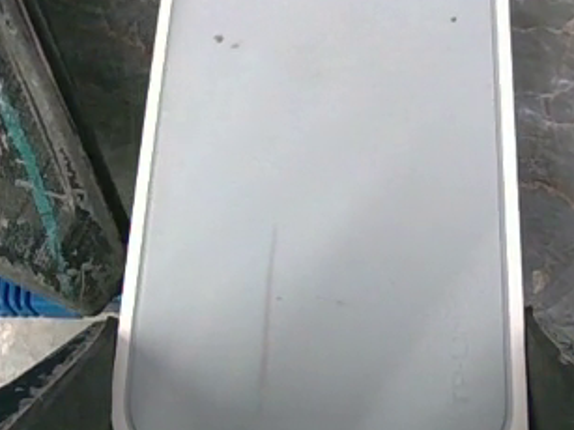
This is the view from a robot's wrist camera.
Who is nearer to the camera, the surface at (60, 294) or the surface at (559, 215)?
The surface at (60, 294).
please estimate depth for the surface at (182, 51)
~15.6 cm.
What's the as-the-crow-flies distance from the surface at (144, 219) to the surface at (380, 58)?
~5.2 cm.
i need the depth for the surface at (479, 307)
~13.3 cm.
